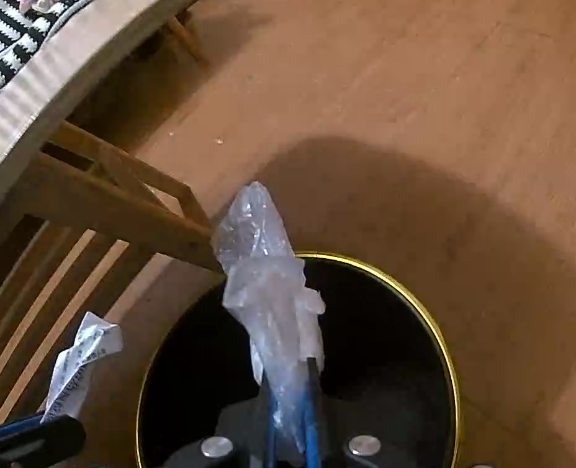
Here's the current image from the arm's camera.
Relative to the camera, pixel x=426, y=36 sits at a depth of 818 mm.
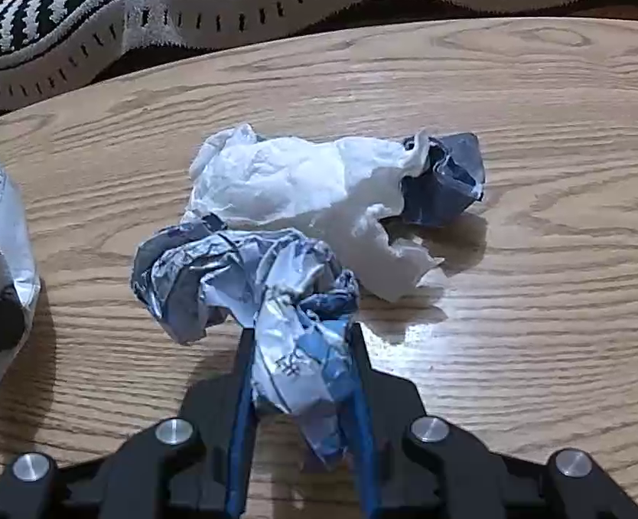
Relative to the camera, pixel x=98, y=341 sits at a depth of 186 mm.
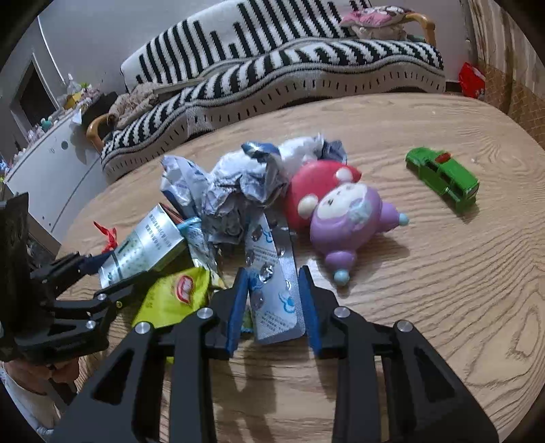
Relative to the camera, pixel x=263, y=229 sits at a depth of 133 mm.
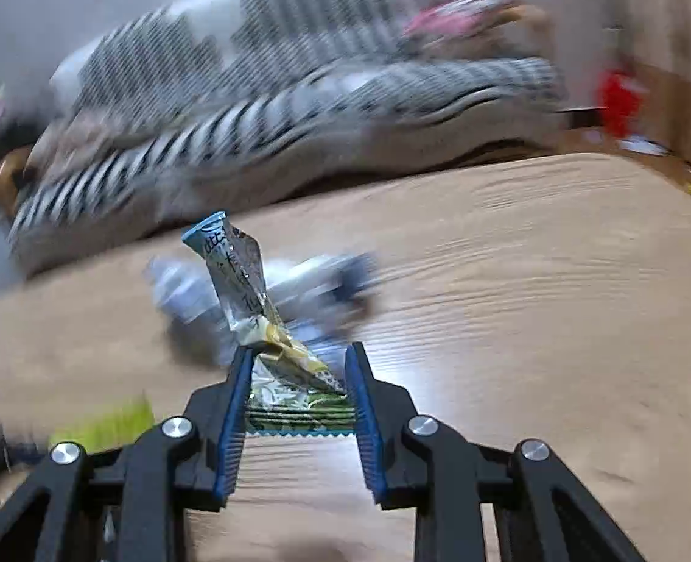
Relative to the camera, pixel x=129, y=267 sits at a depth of 429 mm.
